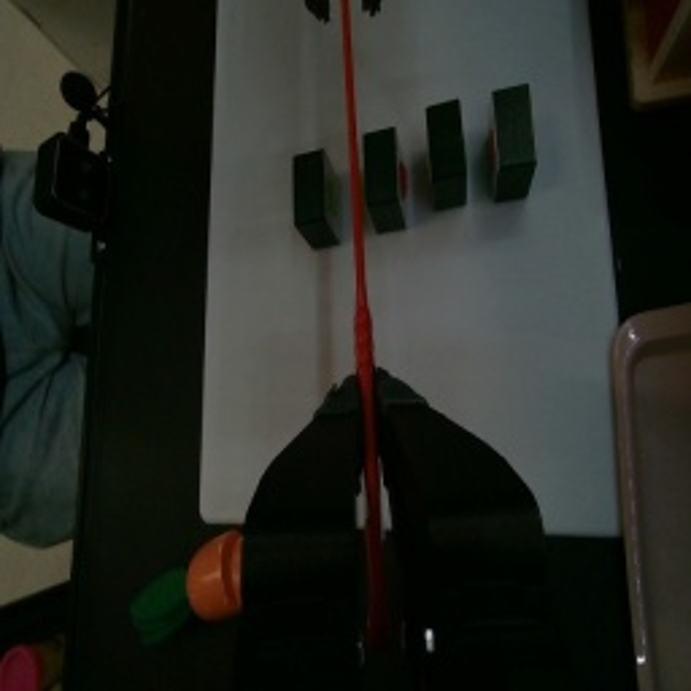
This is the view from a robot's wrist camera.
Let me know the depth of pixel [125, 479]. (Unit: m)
The depth is 0.318 metres.
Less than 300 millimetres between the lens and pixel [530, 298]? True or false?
True
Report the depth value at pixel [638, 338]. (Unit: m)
Looks like 0.234 metres.
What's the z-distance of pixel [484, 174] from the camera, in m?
0.274 metres.
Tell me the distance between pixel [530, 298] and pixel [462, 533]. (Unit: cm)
It's about 21.3 centimetres.
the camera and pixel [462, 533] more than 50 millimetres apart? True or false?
True
